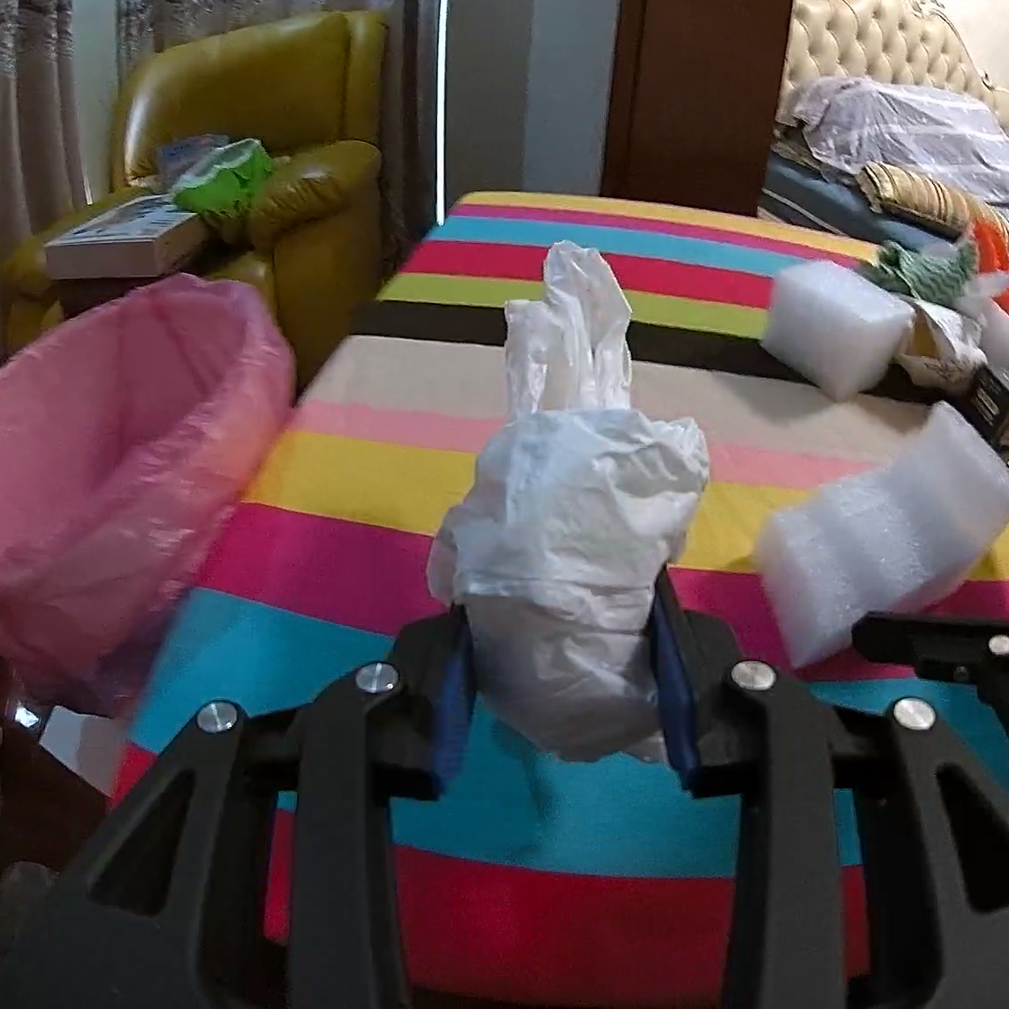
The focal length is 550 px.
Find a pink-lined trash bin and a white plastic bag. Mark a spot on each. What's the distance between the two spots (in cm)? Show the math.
Pink-lined trash bin: pixel (114, 448), depth ≈ 29.4 cm
White plastic bag: pixel (580, 504), depth ≈ 10.0 cm
Offset across the image ≈ 33.1 cm
Depth offset = 29.4 - 10.0 = 19.4 cm
Total distance = √(offset across the image² + depth offset²) = √(33.1² + 19.4²) = 38.4 cm
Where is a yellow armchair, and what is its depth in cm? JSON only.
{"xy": [300, 86], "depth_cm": 107.0}
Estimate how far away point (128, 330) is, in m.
0.27
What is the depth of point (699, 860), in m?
0.11
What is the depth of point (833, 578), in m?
0.15
